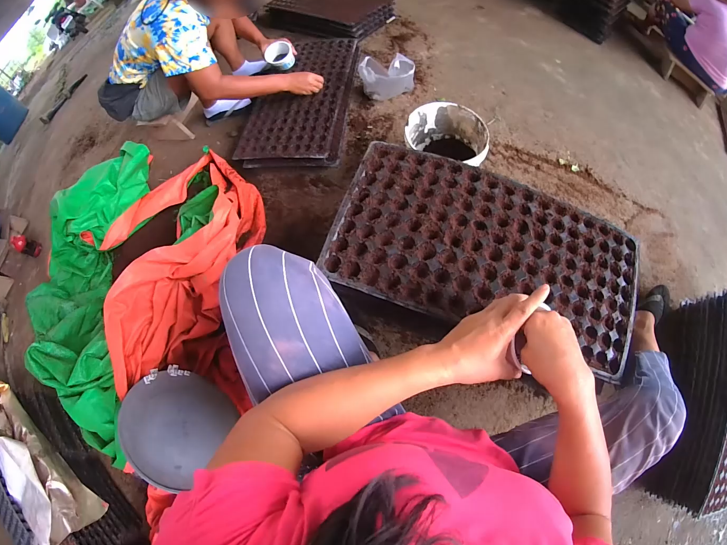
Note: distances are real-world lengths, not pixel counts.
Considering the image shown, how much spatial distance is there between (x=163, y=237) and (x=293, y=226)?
501mm

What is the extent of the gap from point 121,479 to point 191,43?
1501 millimetres

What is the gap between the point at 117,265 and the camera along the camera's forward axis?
99.1 cm

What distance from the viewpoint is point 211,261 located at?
71.6cm

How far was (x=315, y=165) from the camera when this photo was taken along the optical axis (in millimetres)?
900

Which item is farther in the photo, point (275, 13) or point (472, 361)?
point (275, 13)

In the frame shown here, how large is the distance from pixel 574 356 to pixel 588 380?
3.6cm

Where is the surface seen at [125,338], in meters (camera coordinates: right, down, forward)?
(-0.551, 0.149, 0.593)

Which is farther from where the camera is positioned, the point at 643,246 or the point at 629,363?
the point at 643,246

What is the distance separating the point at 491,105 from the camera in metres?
0.982

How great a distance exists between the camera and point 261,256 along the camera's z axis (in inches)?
15.47

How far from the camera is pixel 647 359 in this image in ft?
1.463

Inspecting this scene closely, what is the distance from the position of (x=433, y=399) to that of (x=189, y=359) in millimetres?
624

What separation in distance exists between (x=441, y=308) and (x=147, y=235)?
1036 mm

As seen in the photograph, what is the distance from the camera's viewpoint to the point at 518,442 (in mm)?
422

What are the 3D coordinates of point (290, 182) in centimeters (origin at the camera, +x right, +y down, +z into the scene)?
(-22.1, -27.7, 95.2)

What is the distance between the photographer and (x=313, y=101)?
935 millimetres

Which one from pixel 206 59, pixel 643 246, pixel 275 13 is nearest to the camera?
pixel 206 59

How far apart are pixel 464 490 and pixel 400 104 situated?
111.7 centimetres

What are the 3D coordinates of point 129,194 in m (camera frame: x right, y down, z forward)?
(-0.907, -0.316, 1.000)

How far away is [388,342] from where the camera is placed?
0.796m

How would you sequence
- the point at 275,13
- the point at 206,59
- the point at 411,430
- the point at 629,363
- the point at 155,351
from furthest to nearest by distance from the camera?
1. the point at 275,13
2. the point at 206,59
3. the point at 155,351
4. the point at 629,363
5. the point at 411,430

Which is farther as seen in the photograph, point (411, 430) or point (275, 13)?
point (275, 13)
